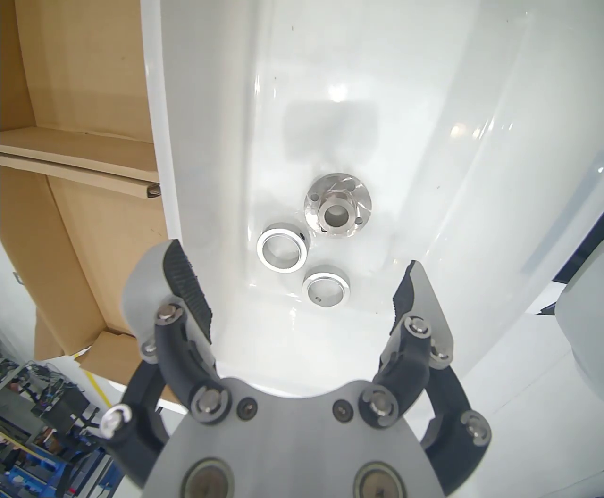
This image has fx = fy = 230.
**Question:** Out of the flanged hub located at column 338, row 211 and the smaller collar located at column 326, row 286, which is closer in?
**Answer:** The flanged hub

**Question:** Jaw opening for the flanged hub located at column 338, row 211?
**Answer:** Roughly 0.055 m

